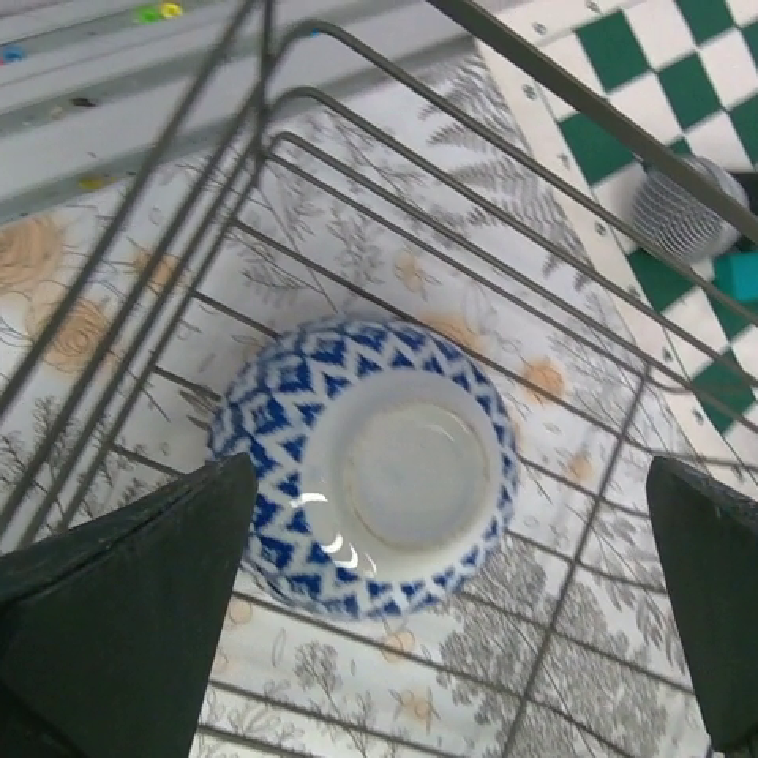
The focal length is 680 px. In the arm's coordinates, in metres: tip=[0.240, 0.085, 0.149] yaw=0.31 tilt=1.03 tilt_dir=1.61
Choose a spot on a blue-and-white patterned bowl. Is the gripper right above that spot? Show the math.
Blue-and-white patterned bowl: at (365, 411)
Spot straight below the gripper: (365, 466)
Offset right in the image ≈ 0.001 m
Offset up in the image ≈ 0.016 m
Image right, in the arm's axes = (cos(yaw), sin(yaw)) = (cos(0.31), sin(0.31)) = (0.952, 0.305)
Image up, in the arm's axes = (-sin(yaw), cos(yaw)) = (-0.305, 0.952)
Move = offset right · image right + offset up · image up = 0.001 · (0.952, 0.305) + 0.016 · (-0.305, 0.952) = (-0.004, 0.016) m
Goal = tip + move = (0.240, 0.085) + (-0.004, 0.016) = (0.236, 0.101) m
Distance to move = √((-0.004)² + 0.016²) = 0.016 m
Lined up (within 0.02 m)? 0.016 < 0.02, so yes
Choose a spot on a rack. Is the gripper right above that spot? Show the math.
Rack: at (258, 161)
Spot straight below the gripper: (365, 466)
Offset right in the image ≈ -0.023 m
Offset up in the image ≈ 0.121 m
Image right, in the arm's axes = (cos(yaw), sin(yaw)) = (cos(0.31), sin(0.31)) = (0.952, 0.305)
Image up, in the arm's axes = (-sin(yaw), cos(yaw)) = (-0.305, 0.952)
Move = offset right · image right + offset up · image up = -0.023 · (0.952, 0.305) + 0.121 · (-0.305, 0.952) = (-0.059, 0.108) m
Goal = tip + move = (0.240, 0.085) + (-0.059, 0.108) = (0.181, 0.193) m
Distance to move = √((-0.059)² + 0.108²) = 0.123 m
Lined up (within 0.02 m)? 0.123 ≥ 0.02, so no
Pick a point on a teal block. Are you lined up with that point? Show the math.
Teal block: at (755, 277)
Spot straight below the gripper: (365, 466)
Offset right in the image ≈ 0.235 m
Offset up in the image ≈ 0.099 m
Image right, in the arm's axes = (cos(yaw), sin(yaw)) = (cos(0.31), sin(0.31)) = (0.952, 0.305)
Image up, in the arm's axes = (-sin(yaw), cos(yaw)) = (-0.305, 0.952)
Move = offset right · image right + offset up · image up = 0.235 · (0.952, 0.305) + 0.099 · (-0.305, 0.952) = (0.194, 0.166) m
Goal = tip + move = (0.240, 0.085) + (0.194, 0.166) = (0.434, 0.251) m
Distance to move = √(0.194² + 0.166²) = 0.255 m
Lined up (within 0.02 m)? 0.255 ≥ 0.02, so no
